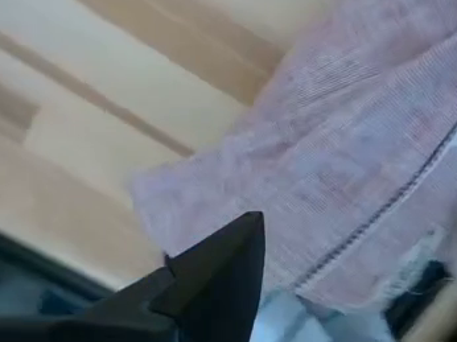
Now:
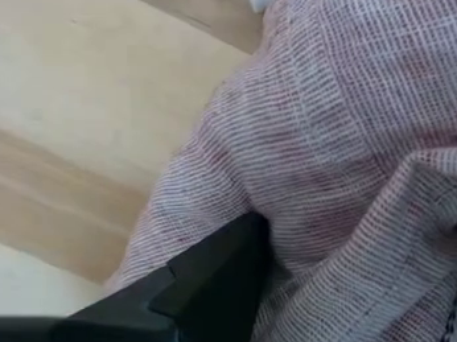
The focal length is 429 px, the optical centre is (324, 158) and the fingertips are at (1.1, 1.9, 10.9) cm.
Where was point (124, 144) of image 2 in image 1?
[262, 12]
